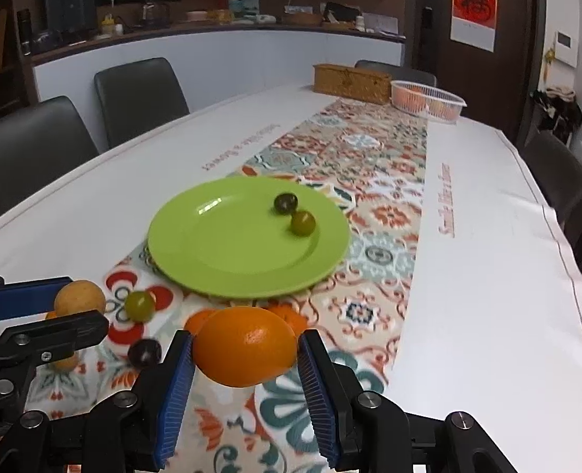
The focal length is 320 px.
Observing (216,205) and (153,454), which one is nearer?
(153,454)

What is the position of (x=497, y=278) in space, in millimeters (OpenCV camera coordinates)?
(257, 47, 340)

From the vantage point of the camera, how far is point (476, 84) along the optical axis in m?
1.915

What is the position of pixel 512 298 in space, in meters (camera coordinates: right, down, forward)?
(0.264, 0.068, 0.313)

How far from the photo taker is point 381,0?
170.1cm

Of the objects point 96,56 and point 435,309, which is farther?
point 96,56

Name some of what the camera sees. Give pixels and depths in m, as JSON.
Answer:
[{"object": "held orange", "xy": [246, 346], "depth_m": 0.103}]

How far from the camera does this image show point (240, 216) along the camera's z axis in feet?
1.289

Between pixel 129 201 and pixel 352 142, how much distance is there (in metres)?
0.451

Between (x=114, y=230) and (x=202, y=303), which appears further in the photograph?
(x=114, y=230)

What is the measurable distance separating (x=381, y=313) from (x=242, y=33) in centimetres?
189.1

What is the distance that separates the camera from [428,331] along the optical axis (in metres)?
0.275

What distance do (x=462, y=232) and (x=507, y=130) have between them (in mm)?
2255

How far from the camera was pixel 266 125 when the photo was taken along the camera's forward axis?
0.714m

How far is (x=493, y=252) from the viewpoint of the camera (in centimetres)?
38.2

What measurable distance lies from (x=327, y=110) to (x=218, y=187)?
0.566 meters

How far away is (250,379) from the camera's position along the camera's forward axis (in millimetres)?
105

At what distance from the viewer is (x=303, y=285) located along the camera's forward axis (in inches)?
11.19
